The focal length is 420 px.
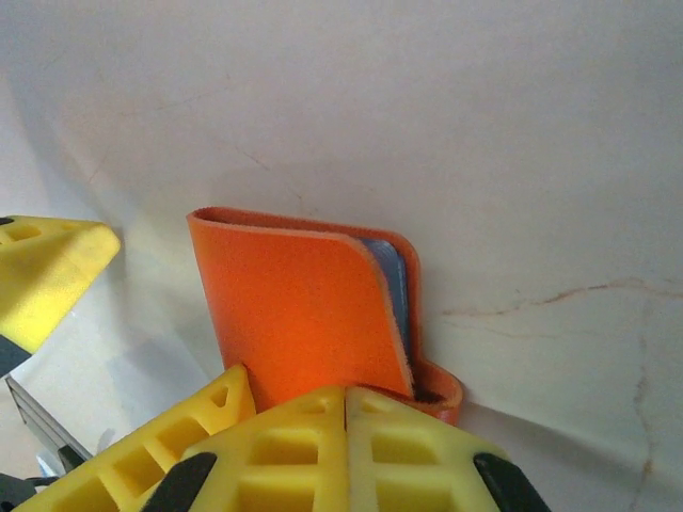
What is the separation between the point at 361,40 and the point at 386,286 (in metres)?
0.049

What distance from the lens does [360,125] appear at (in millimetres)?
87

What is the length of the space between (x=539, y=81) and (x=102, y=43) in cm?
14.1

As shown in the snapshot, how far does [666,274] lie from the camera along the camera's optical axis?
0.062 m

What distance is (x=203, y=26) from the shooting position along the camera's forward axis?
107 mm

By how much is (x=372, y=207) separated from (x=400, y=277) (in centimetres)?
1.7

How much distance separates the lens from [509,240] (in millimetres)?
76

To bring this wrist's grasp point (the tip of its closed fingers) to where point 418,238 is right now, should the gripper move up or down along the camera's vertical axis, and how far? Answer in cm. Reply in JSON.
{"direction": "up", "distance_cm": 3.7}

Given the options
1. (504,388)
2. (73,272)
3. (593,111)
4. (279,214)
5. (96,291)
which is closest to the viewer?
(593,111)

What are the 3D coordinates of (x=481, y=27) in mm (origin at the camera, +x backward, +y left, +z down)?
(-67, -23, -37)

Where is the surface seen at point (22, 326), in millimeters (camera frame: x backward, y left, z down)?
(-170, 130, 29)

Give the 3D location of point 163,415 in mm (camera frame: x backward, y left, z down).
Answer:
(-107, 45, 41)

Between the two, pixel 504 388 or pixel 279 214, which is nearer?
pixel 504 388

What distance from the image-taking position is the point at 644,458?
73 mm

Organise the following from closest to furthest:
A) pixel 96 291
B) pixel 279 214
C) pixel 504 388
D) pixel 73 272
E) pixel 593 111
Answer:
pixel 593 111 → pixel 504 388 → pixel 279 214 → pixel 73 272 → pixel 96 291

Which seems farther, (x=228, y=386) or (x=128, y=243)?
(x=128, y=243)

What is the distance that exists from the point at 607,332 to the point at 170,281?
14.8 cm

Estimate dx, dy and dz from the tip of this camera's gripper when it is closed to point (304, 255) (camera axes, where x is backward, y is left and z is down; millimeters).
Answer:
(-1, 9, -34)

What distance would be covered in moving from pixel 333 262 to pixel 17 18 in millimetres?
186

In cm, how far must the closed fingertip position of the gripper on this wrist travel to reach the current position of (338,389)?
1.0

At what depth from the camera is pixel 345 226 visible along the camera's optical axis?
0.098 meters

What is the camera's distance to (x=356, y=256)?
0.086 m

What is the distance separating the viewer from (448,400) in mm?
90

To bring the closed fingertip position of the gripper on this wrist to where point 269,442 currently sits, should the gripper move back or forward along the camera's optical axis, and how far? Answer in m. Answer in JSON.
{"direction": "back", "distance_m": 0.022}

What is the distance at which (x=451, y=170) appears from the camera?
78 millimetres

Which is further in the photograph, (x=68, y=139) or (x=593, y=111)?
(x=68, y=139)

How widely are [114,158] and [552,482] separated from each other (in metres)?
0.173
